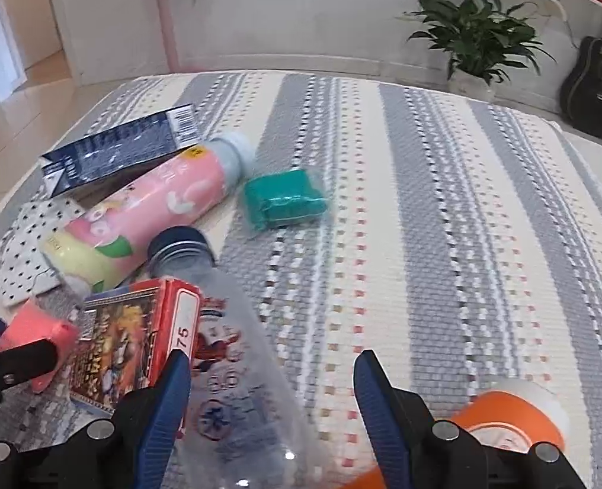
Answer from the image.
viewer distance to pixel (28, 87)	71 inches
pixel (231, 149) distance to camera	10 inches
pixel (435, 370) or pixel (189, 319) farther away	pixel (435, 370)
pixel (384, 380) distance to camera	4 inches
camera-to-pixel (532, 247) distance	10 inches
